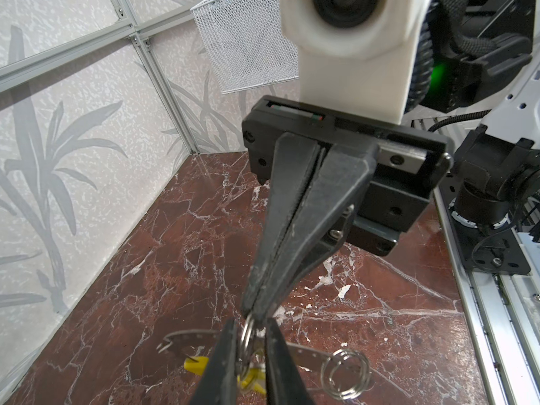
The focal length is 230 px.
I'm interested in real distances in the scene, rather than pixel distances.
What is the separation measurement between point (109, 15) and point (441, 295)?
0.931 metres

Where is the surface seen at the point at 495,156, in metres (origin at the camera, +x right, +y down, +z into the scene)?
(0.287, -0.056, 0.316)

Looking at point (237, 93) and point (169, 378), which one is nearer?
point (169, 378)

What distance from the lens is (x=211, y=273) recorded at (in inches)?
18.04

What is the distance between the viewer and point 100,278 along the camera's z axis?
0.515 m

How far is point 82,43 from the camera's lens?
48.9 centimetres

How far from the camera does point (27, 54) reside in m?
0.420

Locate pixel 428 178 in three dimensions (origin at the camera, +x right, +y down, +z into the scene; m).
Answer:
(0.074, -0.011, 0.114)

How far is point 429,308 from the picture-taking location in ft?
1.123

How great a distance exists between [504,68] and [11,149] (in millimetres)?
706

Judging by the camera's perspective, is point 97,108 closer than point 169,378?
No

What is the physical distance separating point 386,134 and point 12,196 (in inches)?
24.99

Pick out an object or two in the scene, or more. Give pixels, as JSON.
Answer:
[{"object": "small split ring", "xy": [242, 336]}, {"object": "coiled ring", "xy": [345, 373]}]

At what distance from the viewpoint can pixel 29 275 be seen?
0.430 m

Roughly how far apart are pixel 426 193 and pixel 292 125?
7.2cm

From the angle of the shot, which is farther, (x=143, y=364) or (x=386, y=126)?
(x=143, y=364)

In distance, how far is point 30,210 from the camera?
431mm

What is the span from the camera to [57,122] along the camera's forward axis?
474 millimetres
